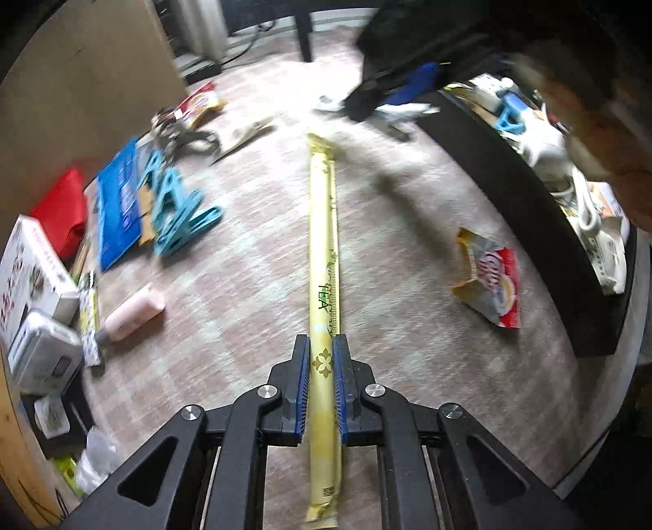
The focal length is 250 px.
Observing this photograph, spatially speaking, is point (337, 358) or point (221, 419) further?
point (337, 358)

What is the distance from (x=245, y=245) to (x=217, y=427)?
5.11 inches

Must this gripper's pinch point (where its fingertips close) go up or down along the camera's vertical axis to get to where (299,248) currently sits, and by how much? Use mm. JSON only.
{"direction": "up", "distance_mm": 53}

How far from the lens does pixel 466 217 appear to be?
17.5cm

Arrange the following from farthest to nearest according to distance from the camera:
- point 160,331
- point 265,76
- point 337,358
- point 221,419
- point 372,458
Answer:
point 265,76 > point 160,331 > point 372,458 > point 337,358 > point 221,419

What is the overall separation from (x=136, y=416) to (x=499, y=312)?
0.288 meters

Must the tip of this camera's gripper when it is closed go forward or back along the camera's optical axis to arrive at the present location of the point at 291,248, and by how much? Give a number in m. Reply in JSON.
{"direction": "forward", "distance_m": 0.039}

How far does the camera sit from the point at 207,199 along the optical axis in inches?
7.19

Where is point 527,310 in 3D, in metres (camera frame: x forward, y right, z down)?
(0.153, 0.167, 0.029)

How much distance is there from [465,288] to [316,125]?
188 millimetres

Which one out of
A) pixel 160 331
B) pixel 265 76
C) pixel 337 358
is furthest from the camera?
pixel 265 76

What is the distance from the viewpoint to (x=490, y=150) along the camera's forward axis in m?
0.145

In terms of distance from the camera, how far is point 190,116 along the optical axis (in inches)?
8.54

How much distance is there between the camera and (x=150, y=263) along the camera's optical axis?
0.551 ft

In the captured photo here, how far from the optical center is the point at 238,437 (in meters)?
0.055

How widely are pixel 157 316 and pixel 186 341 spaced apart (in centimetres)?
3.3

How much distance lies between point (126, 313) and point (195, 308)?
0.059 m

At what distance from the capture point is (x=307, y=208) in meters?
0.178

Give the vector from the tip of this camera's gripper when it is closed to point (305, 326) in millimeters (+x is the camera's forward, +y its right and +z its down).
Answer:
(24, -11, -3)

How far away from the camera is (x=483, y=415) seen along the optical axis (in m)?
0.134

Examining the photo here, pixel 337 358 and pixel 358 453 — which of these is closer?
pixel 337 358

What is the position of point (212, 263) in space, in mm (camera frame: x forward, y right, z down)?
(167, -79, -8)

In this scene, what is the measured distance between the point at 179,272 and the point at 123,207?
0.341 ft

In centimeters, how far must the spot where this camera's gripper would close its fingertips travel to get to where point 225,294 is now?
7.5

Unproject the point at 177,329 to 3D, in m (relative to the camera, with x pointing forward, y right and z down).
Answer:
(0.154, -0.103, 0.039)

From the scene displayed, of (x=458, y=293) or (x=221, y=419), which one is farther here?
(x=458, y=293)

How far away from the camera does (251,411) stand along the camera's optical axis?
6.6cm
